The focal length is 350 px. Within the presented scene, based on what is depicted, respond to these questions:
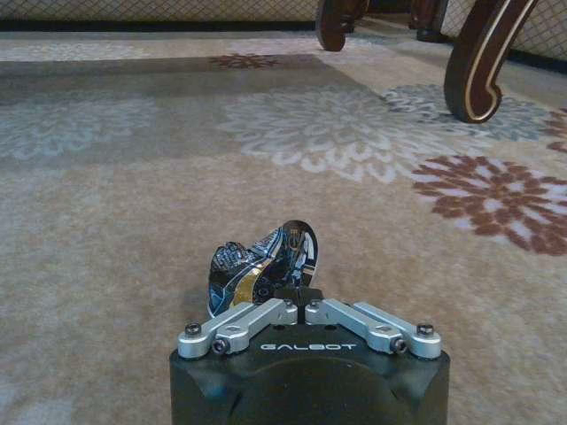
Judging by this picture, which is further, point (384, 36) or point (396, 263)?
point (384, 36)

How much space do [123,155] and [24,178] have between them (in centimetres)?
11.8

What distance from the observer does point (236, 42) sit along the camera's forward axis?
1.269m

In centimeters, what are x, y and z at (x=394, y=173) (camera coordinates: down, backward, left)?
(-5.3, -45.4, -15.3)

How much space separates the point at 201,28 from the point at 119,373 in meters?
1.554

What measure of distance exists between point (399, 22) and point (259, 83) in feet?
5.099

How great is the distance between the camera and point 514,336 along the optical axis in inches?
9.82

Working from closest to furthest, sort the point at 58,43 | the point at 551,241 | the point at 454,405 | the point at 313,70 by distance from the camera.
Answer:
the point at 454,405 → the point at 551,241 → the point at 313,70 → the point at 58,43

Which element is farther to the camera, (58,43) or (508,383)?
(58,43)

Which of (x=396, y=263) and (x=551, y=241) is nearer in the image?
(x=396, y=263)

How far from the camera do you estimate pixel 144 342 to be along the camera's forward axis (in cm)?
23.8

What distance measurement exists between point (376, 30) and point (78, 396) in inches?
72.78

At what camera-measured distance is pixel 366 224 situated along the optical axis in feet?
1.173

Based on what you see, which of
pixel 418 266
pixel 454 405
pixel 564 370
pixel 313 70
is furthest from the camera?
pixel 313 70

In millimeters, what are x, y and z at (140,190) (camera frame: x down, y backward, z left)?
(-26, -400, 158)

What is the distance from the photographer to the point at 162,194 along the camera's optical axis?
1.297 ft

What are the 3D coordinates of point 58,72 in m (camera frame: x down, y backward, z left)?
(-0.348, -0.847, 0.539)

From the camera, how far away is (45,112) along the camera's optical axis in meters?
0.609

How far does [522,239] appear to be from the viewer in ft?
1.126

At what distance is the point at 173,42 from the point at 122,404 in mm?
1311

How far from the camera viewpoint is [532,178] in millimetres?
452

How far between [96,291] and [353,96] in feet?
2.059

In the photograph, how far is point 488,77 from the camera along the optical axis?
0.586 metres
